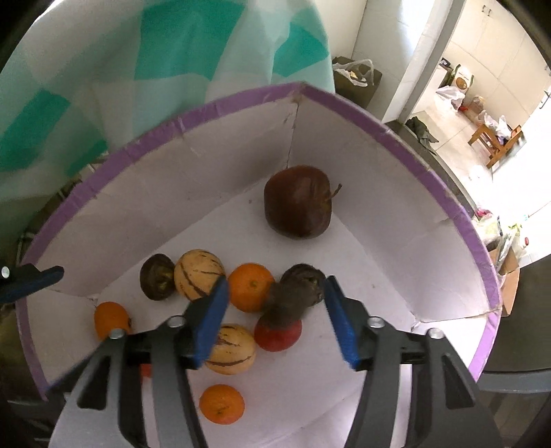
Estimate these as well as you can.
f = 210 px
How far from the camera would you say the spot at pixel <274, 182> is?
About 181 mm
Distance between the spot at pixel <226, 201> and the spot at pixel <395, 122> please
About 1249 mm
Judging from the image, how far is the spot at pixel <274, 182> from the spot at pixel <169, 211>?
About 102 mm
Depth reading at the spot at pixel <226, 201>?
About 225 mm
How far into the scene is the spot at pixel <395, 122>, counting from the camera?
About 1007 mm
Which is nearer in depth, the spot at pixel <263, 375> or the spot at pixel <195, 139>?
The spot at pixel <195, 139>
